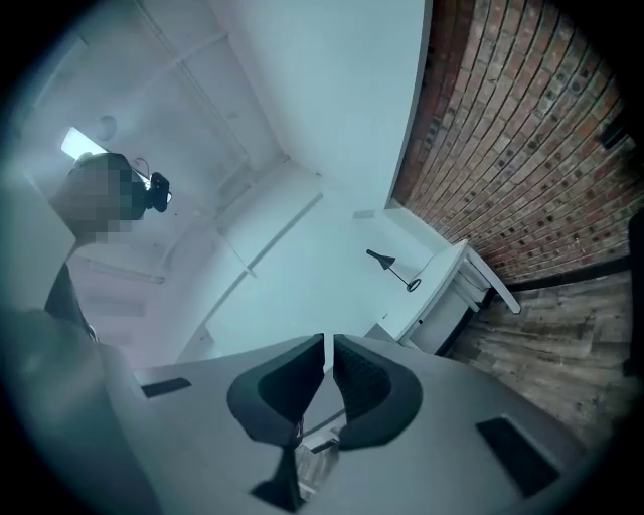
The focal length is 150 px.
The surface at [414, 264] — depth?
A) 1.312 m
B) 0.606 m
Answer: A
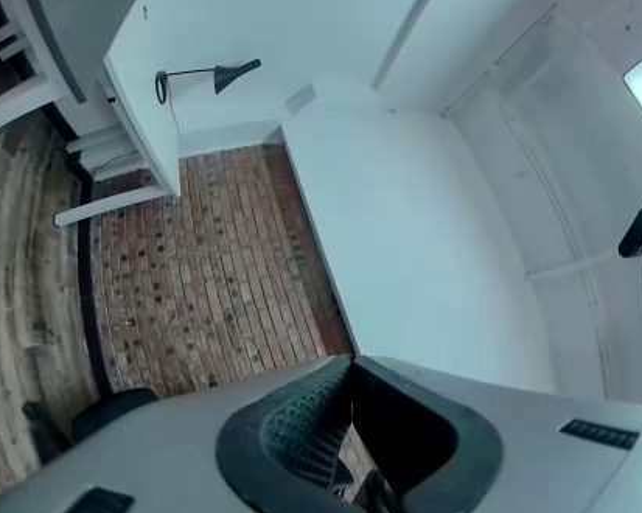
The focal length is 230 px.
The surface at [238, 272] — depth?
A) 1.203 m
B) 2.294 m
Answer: A
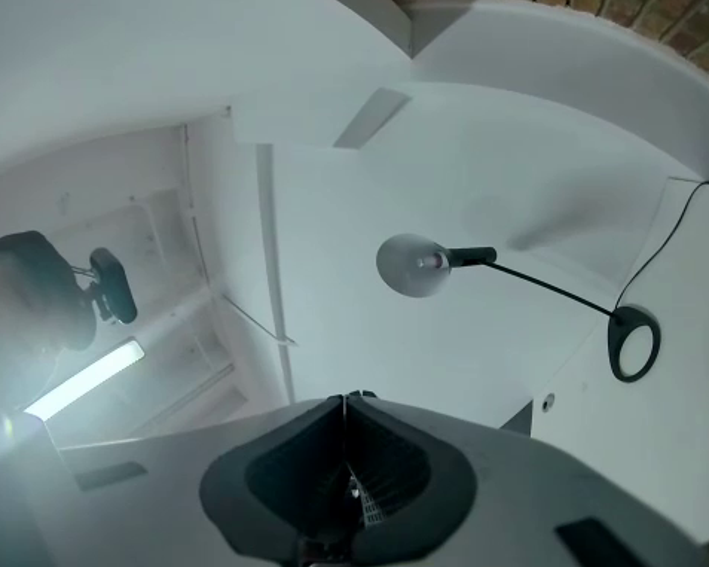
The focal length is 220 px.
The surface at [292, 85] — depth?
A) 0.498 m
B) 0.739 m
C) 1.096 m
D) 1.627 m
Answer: A
